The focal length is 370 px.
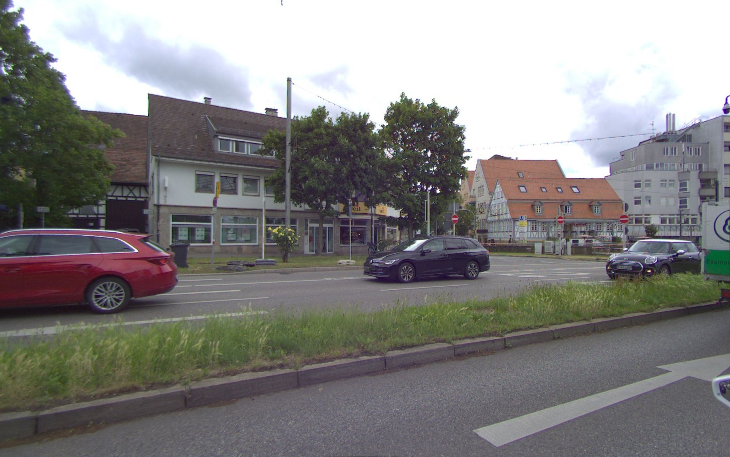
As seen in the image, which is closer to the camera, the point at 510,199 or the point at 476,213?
the point at 510,199

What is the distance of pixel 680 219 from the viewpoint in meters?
6.32

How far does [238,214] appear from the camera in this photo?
28786 mm

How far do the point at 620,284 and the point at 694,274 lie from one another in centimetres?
228

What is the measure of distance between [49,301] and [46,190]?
26.6 m

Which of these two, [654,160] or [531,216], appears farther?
[654,160]

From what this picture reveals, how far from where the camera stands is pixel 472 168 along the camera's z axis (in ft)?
260

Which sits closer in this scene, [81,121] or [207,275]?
[207,275]

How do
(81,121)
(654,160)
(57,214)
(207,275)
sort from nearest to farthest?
(207,275), (81,121), (57,214), (654,160)

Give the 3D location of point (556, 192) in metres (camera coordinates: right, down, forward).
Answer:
(30.49, -6.08, 60.39)

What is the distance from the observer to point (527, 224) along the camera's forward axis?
189 feet

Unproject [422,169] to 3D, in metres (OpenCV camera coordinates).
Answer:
(4.03, -4.39, 27.67)

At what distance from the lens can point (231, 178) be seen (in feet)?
98.6

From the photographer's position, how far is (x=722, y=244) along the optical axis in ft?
19.1

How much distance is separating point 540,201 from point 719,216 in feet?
187

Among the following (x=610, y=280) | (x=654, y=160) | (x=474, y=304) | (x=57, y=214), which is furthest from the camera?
(x=654, y=160)

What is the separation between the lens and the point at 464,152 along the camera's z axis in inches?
1112

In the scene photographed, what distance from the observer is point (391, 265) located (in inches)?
473

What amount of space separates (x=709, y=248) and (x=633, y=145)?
7948 cm

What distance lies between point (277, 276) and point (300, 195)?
585 inches

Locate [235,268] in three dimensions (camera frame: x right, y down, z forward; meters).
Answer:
(-4.99, 1.35, 14.13)

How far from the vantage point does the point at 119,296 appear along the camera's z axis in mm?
6619

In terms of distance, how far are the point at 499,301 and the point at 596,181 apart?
66550mm
